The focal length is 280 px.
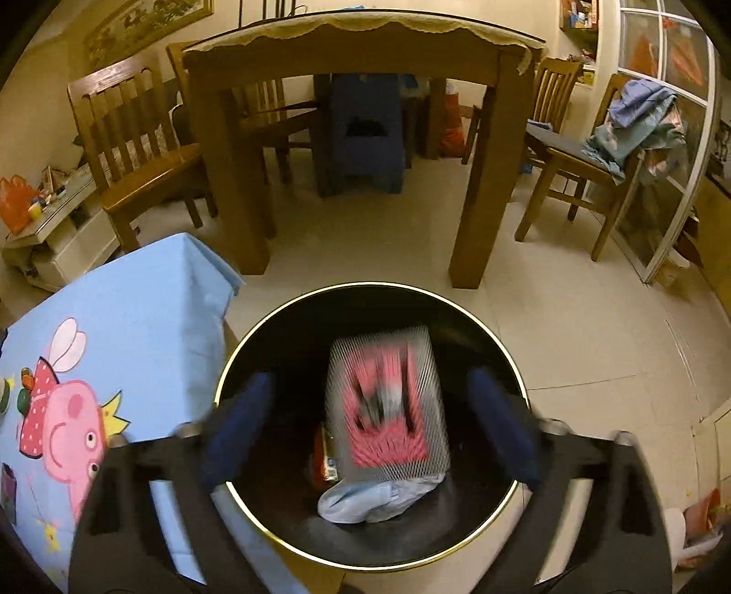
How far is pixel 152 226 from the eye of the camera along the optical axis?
116.6cm

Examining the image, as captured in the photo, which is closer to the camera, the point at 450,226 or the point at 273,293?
the point at 273,293

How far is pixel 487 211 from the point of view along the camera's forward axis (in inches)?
25.61

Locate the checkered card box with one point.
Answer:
[385, 401]

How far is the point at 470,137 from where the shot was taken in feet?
5.026

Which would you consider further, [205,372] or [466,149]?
[466,149]

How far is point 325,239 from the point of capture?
3.461ft

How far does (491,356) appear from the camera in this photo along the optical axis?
219 millimetres

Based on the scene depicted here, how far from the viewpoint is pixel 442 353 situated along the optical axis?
27.1 centimetres

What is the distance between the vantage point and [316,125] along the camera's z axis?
1.088 metres

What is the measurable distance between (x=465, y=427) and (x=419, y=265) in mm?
739

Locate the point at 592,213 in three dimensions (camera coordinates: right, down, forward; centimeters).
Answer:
(144.4, -52.1, 133.7)

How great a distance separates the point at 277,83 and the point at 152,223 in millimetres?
1148

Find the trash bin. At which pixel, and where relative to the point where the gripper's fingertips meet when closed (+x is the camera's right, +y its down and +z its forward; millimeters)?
(293, 315), offset (-71, -16, 121)

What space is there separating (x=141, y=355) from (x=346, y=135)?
3.897 feet

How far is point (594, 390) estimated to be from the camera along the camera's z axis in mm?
595

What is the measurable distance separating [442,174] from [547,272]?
90.6cm

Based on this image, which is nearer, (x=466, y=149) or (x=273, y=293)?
(x=273, y=293)

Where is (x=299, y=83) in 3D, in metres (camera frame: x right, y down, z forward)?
(-0.481, -1.453, 1.496)
